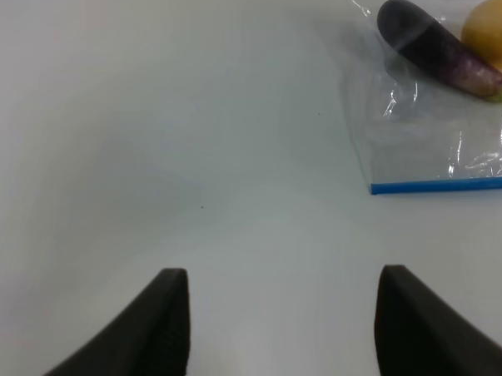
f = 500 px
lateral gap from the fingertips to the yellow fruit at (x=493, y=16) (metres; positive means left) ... -0.19
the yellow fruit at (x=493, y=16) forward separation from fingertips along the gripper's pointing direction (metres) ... 0.36
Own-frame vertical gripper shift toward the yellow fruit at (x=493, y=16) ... up
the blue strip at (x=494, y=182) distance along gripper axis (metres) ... 0.26
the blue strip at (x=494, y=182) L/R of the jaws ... right
